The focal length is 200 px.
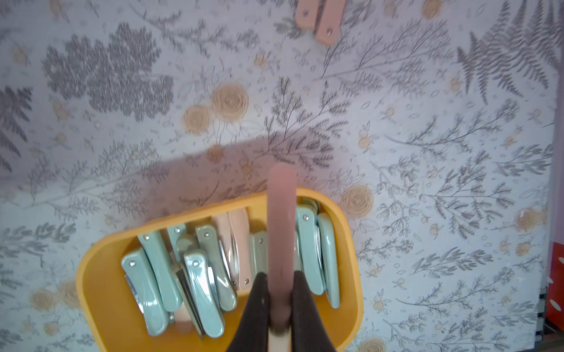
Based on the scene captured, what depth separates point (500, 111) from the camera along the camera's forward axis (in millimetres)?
228

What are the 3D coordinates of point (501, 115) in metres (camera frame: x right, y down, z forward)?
(0.258, -0.065, 0.229)

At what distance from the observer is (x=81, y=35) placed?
0.651ft

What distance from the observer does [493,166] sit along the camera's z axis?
0.237 m

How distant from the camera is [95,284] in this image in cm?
18.8

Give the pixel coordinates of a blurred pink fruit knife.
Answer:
(283, 207)

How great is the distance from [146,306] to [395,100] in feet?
1.121

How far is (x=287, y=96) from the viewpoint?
216 mm

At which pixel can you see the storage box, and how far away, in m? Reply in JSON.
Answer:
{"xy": [101, 308], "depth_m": 0.190}

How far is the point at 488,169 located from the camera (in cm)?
23.7

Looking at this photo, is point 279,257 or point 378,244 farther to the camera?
point 378,244

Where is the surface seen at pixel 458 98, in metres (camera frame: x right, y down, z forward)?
(0.204, -0.081, 0.224)

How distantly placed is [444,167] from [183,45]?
31.8 centimetres

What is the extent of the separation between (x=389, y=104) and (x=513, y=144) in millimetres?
160

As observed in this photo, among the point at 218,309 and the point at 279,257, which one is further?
the point at 218,309

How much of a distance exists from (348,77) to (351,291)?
0.681 ft

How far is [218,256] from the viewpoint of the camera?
8.50 inches

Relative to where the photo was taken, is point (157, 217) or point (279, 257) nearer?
point (279, 257)

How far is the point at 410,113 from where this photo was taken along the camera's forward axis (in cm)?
22.4
